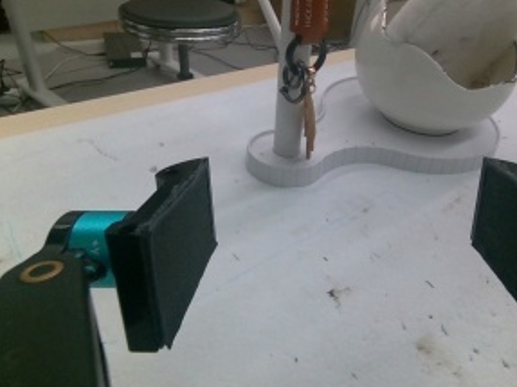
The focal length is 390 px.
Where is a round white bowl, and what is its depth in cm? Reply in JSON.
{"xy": [433, 90], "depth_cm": 28.8}
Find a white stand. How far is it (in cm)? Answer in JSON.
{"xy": [361, 155], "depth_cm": 31.0}
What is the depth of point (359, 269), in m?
0.22
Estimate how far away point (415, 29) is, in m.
0.28
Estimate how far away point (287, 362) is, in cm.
17.4
